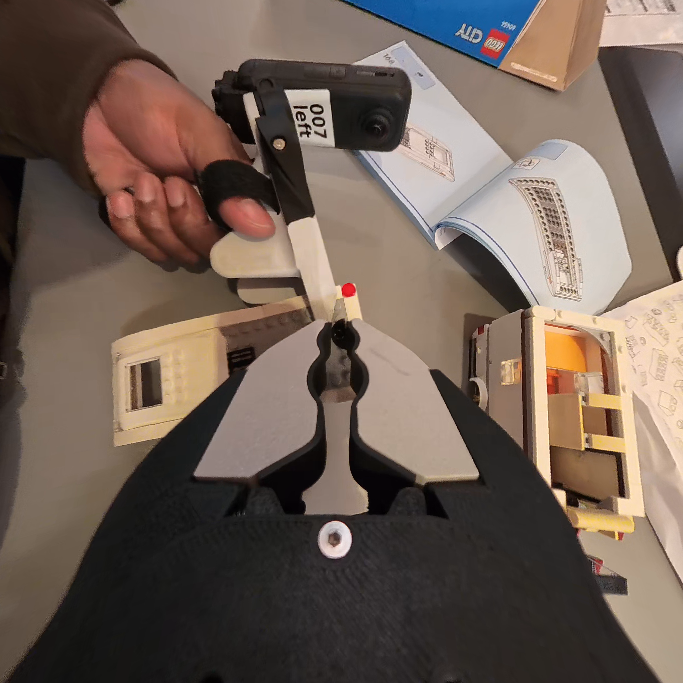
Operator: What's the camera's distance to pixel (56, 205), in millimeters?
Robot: 216
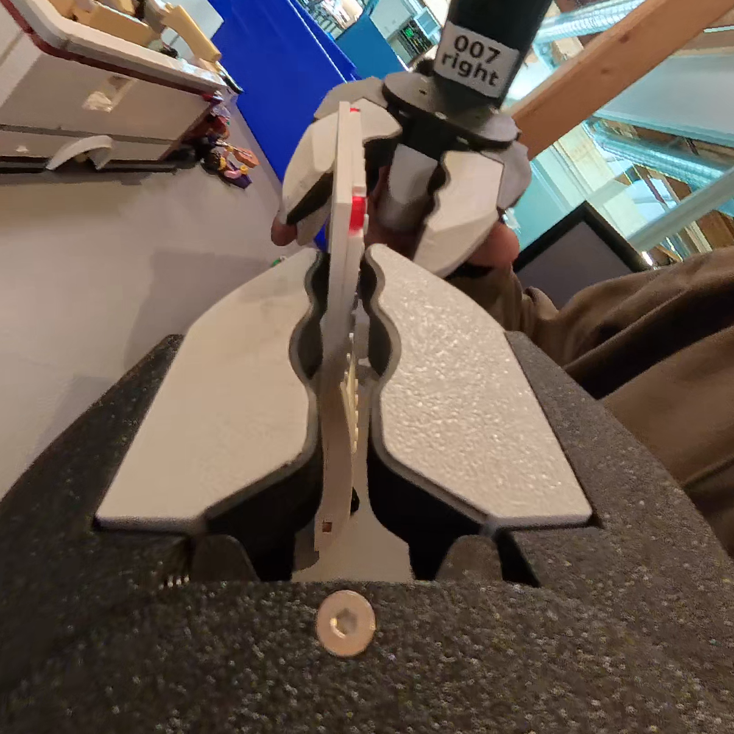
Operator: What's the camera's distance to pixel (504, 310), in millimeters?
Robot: 393
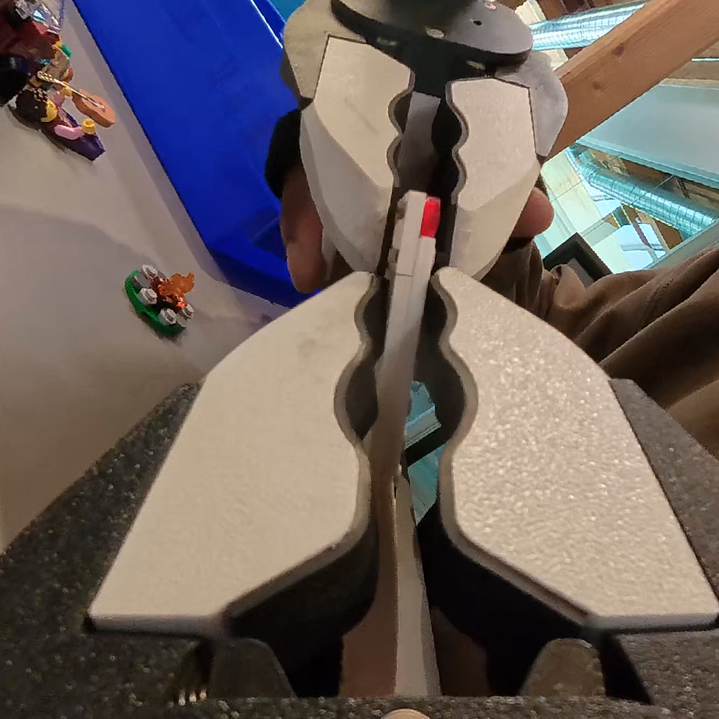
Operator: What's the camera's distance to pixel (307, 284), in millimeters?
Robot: 202
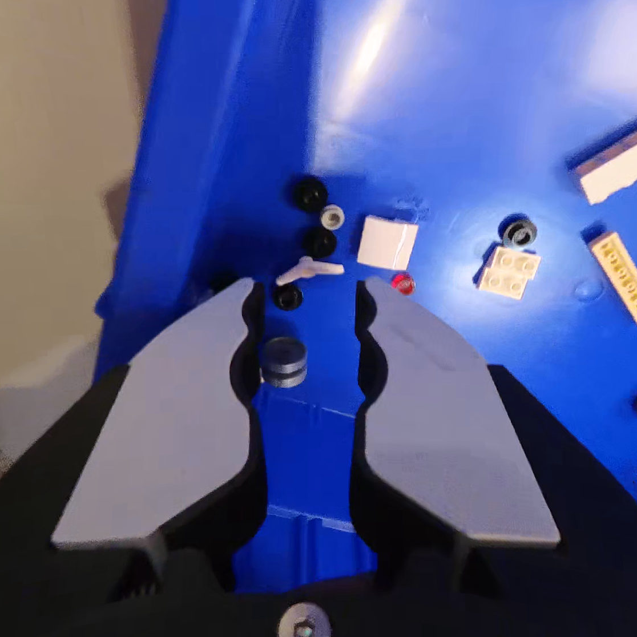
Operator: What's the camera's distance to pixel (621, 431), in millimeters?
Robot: 211
